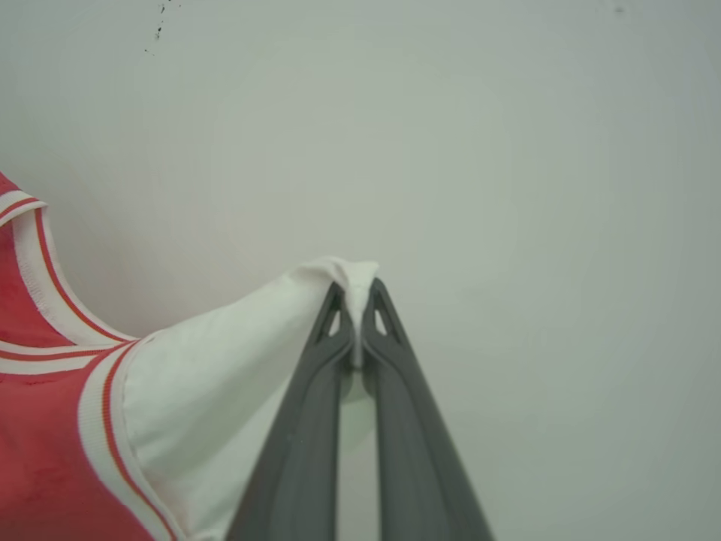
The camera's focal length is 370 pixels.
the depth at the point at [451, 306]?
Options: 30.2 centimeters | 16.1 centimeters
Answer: 30.2 centimeters
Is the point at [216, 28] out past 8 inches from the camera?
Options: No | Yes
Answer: Yes
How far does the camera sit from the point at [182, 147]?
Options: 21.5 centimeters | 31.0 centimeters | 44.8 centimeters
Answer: 31.0 centimeters
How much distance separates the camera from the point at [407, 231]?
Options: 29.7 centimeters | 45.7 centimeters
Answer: 29.7 centimeters
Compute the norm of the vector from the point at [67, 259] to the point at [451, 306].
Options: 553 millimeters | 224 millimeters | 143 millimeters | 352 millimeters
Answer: 352 millimeters
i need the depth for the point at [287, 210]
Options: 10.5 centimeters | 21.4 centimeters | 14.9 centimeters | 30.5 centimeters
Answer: 30.5 centimeters
